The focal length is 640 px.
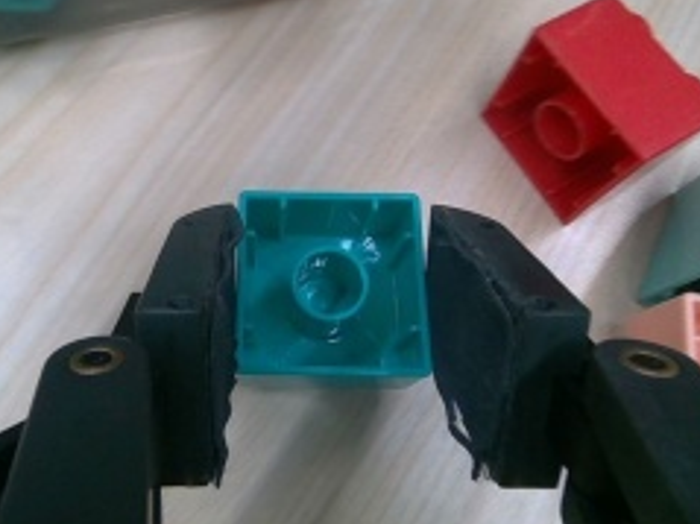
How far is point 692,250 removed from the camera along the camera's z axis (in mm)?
128

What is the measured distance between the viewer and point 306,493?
0.396 ft

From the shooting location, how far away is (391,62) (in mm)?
151

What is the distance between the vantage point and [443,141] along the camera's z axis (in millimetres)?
147

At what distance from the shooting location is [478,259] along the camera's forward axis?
8.9 cm

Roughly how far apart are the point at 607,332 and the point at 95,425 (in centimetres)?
11.0

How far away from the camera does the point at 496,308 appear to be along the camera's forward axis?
8.1 centimetres

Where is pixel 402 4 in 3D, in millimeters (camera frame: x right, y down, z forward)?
(13, -64, 157)

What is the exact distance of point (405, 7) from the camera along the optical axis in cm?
15.7

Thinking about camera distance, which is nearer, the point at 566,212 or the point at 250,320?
the point at 250,320

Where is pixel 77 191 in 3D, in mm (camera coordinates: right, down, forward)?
(-59, -15, 132)

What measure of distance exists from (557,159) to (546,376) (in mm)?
73

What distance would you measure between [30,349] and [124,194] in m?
0.037

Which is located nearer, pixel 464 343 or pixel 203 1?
pixel 464 343

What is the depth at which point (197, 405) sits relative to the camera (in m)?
0.078

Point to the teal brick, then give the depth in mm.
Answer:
(332, 285), 97 mm

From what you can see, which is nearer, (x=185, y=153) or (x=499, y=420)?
(x=499, y=420)

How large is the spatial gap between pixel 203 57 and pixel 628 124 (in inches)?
3.60
